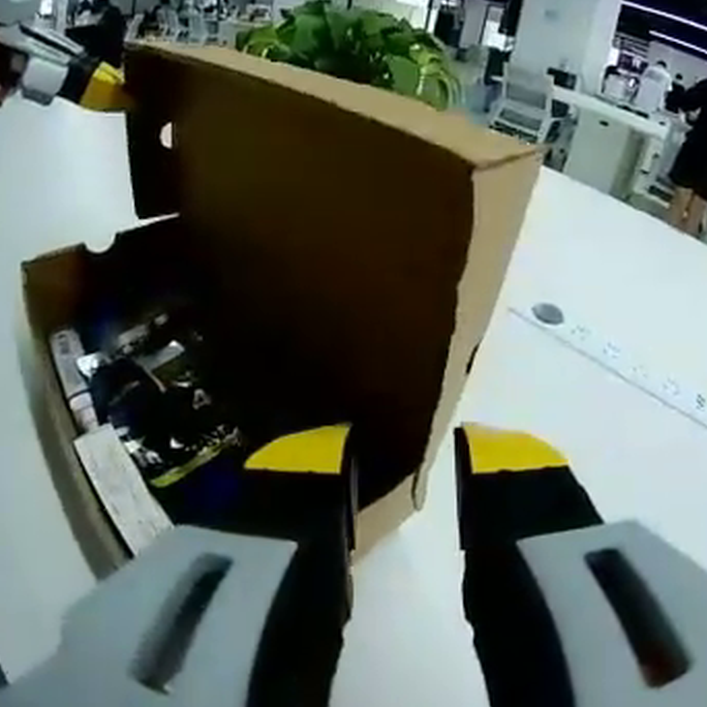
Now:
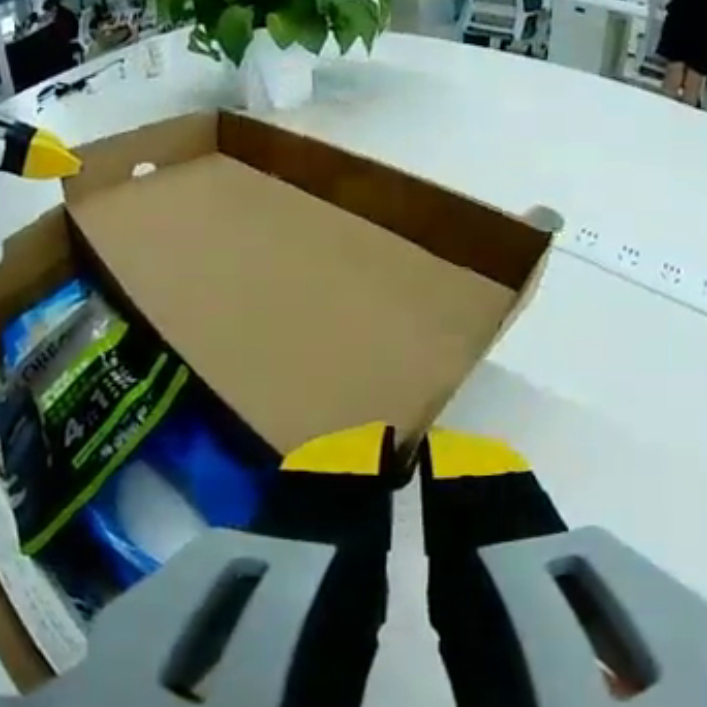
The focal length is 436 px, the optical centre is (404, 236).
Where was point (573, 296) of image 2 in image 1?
[564, 373]
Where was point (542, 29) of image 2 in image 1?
[564, 136]
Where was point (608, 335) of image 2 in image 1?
[587, 405]
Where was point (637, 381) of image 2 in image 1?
[604, 439]
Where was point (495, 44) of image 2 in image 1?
[517, 142]
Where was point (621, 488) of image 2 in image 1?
hidden
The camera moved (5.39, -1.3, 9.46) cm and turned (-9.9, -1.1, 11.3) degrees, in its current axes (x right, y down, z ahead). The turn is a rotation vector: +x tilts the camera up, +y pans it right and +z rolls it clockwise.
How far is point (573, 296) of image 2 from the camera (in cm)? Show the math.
In image 1: (564, 373)
Lens distortion: too large to triangulate
Depth ~ 30.9 cm
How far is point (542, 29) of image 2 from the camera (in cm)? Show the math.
In image 1: (564, 136)
Lens distortion: too large to triangulate
Depth ~ 298.1 cm
